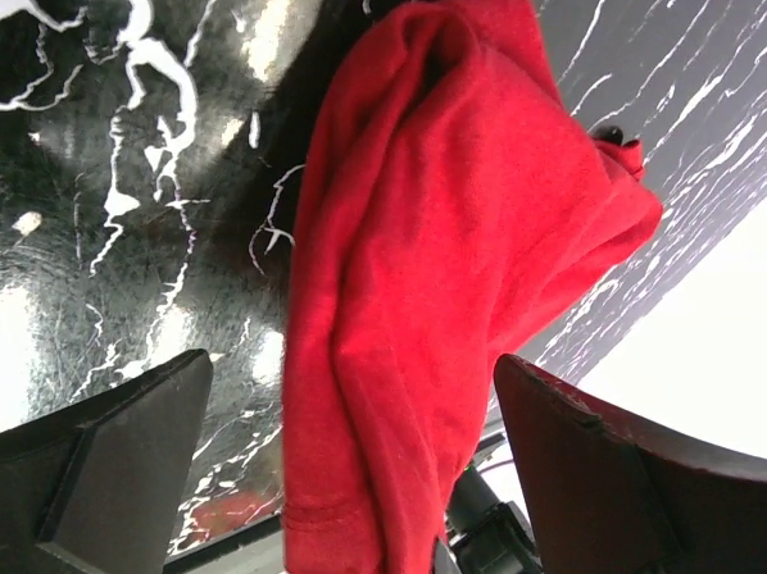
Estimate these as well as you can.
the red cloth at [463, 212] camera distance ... 0.144 m
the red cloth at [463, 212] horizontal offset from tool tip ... Right by 0.032 m
